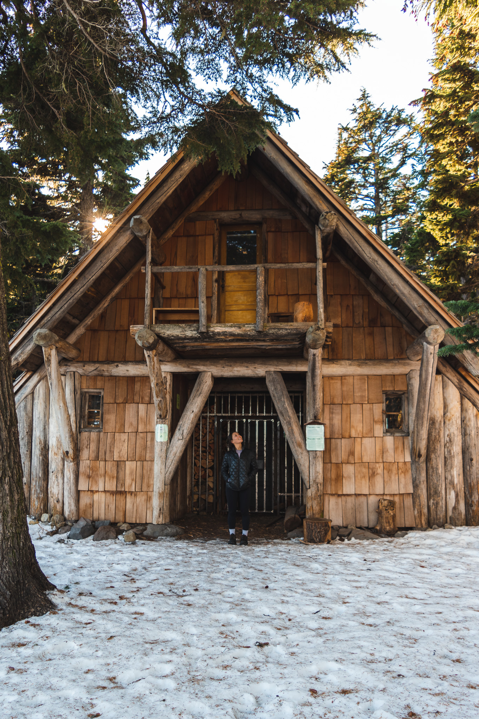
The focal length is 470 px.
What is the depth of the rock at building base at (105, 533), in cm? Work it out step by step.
Endpoints: (93, 537), (117, 535)
Actual size ≈ 38.5 cm
Apparent size = sqrt((117 - 93)^2 + (537 - 535)^2) = 24 px
Depth = focal length * actual size / apparent size = 470 * 38.5 / 24 = 754.0 cm
